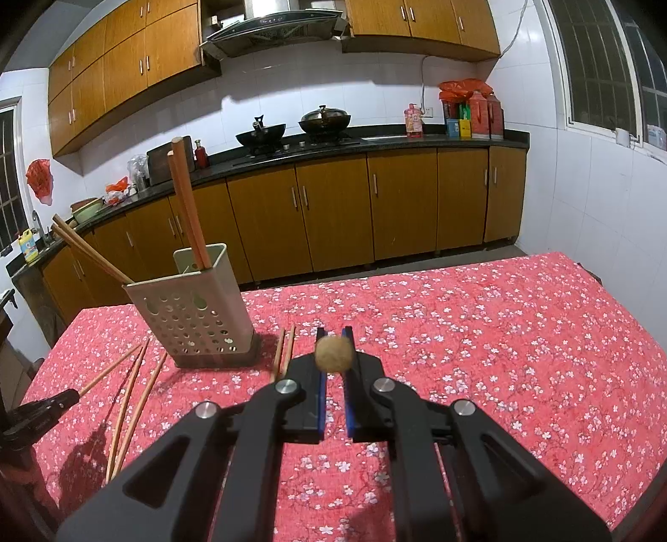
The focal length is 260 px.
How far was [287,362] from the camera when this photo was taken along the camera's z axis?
0.299 m

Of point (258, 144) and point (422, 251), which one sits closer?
point (258, 144)

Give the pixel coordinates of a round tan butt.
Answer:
(334, 354)

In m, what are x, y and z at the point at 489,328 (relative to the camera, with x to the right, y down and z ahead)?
(0.213, 0.078, 0.302)

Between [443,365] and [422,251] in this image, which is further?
[422,251]

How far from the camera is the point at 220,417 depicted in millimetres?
63

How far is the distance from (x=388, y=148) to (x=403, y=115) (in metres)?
0.685

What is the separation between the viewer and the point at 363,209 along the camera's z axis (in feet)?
4.684

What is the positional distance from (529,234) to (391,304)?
70.15 inches

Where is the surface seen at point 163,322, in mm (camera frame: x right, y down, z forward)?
(-204, 62, 258)

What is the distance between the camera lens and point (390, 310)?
36.3 cm

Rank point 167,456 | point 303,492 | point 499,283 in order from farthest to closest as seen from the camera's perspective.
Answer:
1. point 499,283
2. point 303,492
3. point 167,456

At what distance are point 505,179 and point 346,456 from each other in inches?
71.64

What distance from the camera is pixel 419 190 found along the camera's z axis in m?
1.395

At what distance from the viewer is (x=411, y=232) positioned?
5.022 feet

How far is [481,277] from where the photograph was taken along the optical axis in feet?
1.314

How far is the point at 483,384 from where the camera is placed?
0.231 metres

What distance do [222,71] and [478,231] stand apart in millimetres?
2169
